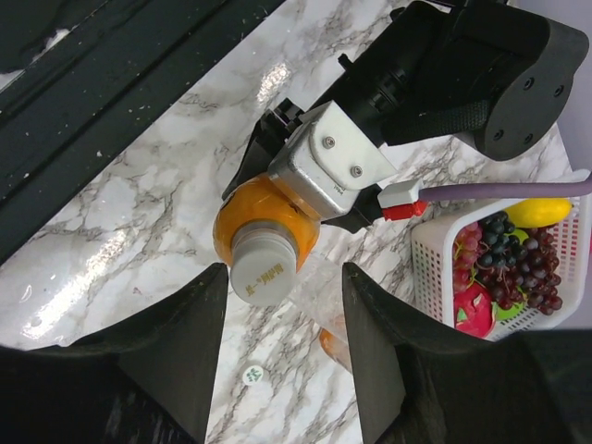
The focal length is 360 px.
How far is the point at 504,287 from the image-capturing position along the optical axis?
0.542 meters

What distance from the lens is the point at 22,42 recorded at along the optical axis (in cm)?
30.2

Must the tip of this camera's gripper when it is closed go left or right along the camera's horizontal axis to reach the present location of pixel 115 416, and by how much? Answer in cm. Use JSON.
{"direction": "left", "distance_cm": 2.5}

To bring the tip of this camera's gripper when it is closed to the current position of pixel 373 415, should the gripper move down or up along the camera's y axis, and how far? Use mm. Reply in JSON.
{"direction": "down", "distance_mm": 27}

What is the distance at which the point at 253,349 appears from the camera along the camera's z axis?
18.60 inches

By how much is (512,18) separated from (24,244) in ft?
1.351

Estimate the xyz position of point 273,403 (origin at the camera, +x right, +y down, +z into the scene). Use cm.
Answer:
(-3.5, 25.1, 50.5)

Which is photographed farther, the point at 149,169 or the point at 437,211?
the point at 437,211

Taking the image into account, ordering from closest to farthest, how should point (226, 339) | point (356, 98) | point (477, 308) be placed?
point (356, 98)
point (226, 339)
point (477, 308)

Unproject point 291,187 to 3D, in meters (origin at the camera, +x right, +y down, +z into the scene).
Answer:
(-0.003, -0.018, 0.177)

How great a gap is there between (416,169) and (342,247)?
16.6cm

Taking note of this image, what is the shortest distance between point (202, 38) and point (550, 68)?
1.054ft

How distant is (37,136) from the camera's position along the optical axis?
32.3 centimetres

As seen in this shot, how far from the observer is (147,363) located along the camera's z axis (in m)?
0.071

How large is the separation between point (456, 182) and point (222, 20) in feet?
1.393

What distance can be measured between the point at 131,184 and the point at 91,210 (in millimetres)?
46

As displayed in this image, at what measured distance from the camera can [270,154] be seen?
22.5 centimetres

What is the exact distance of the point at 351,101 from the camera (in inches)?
9.38

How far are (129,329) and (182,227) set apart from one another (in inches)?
12.90

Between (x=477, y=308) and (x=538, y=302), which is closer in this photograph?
(x=477, y=308)

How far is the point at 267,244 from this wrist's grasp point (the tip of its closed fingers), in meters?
0.018

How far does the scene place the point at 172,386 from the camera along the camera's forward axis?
8.4cm

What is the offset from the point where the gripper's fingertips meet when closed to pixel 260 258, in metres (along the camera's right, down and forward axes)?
(-0.011, -0.005, 0.010)

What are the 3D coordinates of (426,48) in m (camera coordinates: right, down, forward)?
(0.077, -0.105, 0.216)

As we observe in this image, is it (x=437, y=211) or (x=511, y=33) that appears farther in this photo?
(x=437, y=211)

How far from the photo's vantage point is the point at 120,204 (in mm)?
365

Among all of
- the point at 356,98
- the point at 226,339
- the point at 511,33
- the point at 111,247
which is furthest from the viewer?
the point at 226,339
